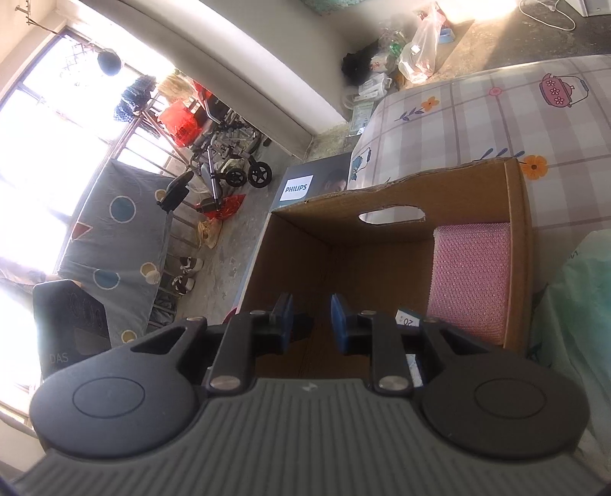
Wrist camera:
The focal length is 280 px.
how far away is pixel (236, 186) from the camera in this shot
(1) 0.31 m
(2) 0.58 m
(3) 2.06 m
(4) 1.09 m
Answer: 3
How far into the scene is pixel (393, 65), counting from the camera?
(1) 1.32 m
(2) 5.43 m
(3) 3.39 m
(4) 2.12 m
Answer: 1
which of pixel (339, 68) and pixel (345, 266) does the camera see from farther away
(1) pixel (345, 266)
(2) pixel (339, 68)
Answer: 2
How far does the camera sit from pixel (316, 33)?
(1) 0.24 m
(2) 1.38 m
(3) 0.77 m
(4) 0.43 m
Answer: 2
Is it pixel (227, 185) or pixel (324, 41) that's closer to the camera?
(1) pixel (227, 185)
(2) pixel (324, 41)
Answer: 2
